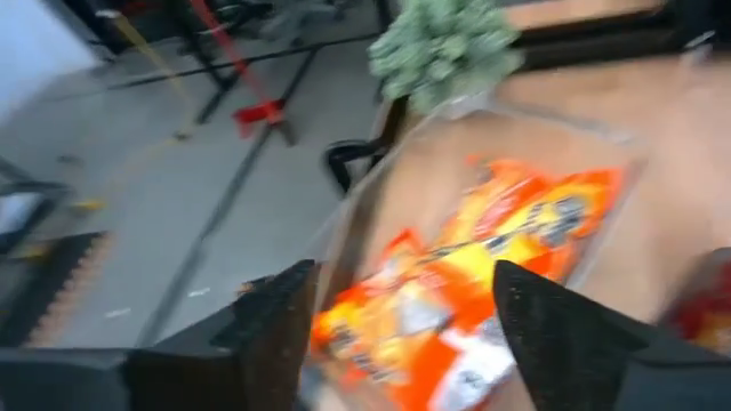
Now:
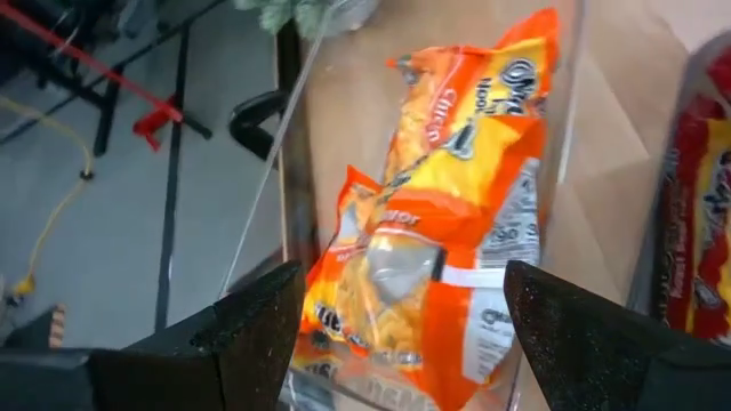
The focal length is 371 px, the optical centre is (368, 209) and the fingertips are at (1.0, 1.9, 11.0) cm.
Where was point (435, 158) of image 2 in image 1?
[473, 247]
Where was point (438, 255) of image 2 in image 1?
[447, 316]
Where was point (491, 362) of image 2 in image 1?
[456, 408]
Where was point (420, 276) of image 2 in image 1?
[430, 326]
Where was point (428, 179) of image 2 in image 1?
[461, 261]
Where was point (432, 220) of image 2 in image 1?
[452, 291]
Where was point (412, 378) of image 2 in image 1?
[395, 393]
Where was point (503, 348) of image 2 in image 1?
[467, 402]
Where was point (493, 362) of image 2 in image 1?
[458, 408]
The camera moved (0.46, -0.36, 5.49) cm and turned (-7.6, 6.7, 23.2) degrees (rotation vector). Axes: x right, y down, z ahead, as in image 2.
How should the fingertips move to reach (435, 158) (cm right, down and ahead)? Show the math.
In image 1: (473, 247)
Lens distortion: small
Corrected for the turn = (473, 247) rotated by (7.6, -6.7, -23.2) degrees = (425, 164)
Parallax in x = 425 - 435 = -10 px
Pixels from centre = 425 - 368 = 57 px
Depth = (focal length · move right - pixels from centre · move ahead) / parallax = (371 · 0.46 - 57 · 5.49) / (-10) = (170.66 - 312.93) / (-10) = -142.27 / (-10) = 14.2 cm
Right of the camera = (x - centre x) · depth / focal length = (435 - 368) · 14.2 / 371 = 2.6 cm
Down from the camera = (y - centre y) · depth / focal length = (158 - 209) · 14.2 / 371 = -2.0 cm
From the fingertips = (right, down, depth) - fingertips = (2.6, -2.0, 14.2) - (1.0, 1.9, 11.0) = (1.6, -3.9, 3.2) cm
Would the fingertips close on that exact spot? no
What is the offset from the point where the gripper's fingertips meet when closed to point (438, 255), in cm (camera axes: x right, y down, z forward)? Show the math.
In image 1: (447, 316)
Lens distortion: small
Corrected for the turn = (447, 316) rotated by (7.6, -6.7, -23.2) degrees = (427, 235)
Parallax in y = 235 - 255 = -20 px
Pixels from centre = 235 - 209 = 26 px
Depth = (focal length · move down - pixels from centre · move ahead) / parallax = (371 · (-0.36) - 26 · 5.49) / (-20) = (-133.56 - 142.74) / (-20) = -276.3 / (-20) = 13.8 cm
Right of the camera = (x - centre x) · depth / focal length = (438 - 368) · 13.8 / 371 = 2.6 cm
Down from the camera = (y - centre y) · depth / focal length = (255 - 209) · 13.8 / 371 = 1.7 cm
From the fingertips = (right, down, depth) - fingertips = (2.6, 1.7, 13.8) - (1.0, 1.9, 11.0) = (1.6, -0.2, 2.8) cm
Would the fingertips close on that exact spot? no
